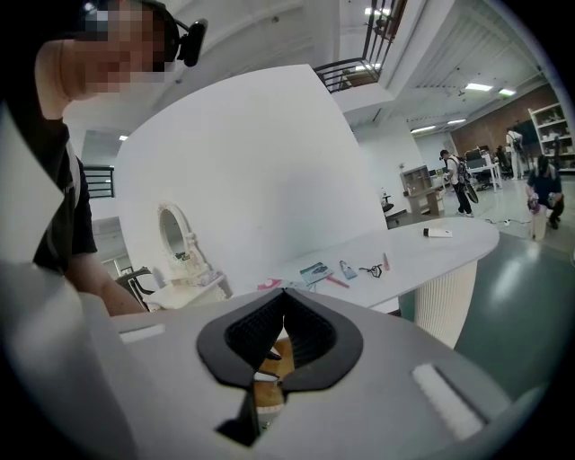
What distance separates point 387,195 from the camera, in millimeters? 3009 millimeters.
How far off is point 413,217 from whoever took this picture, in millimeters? 2661 millimeters.
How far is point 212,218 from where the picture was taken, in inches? 39.3 inches.
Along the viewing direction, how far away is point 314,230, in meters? 0.825 meters.
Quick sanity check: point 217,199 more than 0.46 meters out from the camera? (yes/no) Yes.
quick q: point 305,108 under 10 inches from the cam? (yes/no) No.
